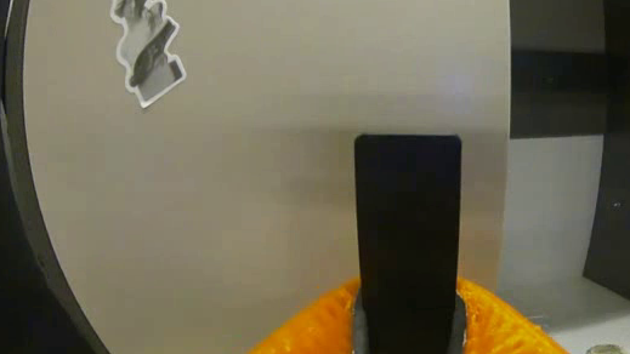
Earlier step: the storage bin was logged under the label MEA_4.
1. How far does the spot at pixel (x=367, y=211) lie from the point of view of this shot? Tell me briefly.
0.121m or so.
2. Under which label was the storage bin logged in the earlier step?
MEA_4
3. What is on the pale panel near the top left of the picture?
It is a grey cut-out sticker or magnet with a white border.
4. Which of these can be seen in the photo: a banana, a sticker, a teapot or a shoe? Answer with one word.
Sticker
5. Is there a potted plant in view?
No, there isn't.
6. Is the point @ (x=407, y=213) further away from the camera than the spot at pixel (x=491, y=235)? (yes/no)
no
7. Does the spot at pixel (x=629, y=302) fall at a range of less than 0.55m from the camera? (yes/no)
yes
